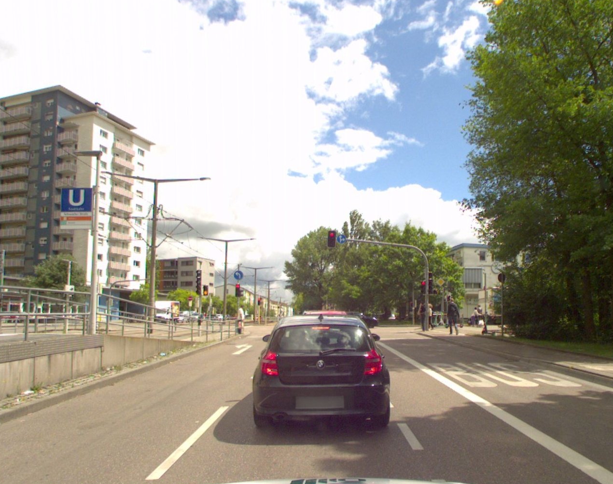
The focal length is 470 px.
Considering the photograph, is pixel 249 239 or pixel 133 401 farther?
pixel 249 239

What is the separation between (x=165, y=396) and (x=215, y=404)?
1350mm

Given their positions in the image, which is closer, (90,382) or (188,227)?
(90,382)

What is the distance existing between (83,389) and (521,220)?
1268cm

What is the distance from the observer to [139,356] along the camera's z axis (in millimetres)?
12299

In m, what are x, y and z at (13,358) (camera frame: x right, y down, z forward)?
(-4.56, 1.83, 7.30)

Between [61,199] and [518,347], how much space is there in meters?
14.1

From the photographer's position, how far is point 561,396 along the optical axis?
7330 millimetres

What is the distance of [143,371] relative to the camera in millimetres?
10940

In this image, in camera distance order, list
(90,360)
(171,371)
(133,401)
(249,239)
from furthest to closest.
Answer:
(249,239) → (171,371) → (90,360) → (133,401)

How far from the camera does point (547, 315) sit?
19532 millimetres

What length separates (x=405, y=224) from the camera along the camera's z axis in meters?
71.4

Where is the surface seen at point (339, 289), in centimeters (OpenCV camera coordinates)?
(513, 748, 7161)

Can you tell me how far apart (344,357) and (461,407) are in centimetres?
256

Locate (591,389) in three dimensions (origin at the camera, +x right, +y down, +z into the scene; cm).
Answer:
(511, 261, 794)

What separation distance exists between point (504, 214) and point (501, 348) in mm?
4565

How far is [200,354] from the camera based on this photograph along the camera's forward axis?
1529cm

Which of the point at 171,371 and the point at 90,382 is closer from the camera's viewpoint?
the point at 90,382

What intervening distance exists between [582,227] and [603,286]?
349 inches

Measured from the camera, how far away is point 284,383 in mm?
5178

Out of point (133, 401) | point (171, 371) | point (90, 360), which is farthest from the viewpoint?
point (171, 371)

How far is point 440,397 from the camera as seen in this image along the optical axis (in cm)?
738

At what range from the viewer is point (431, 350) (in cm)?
1590
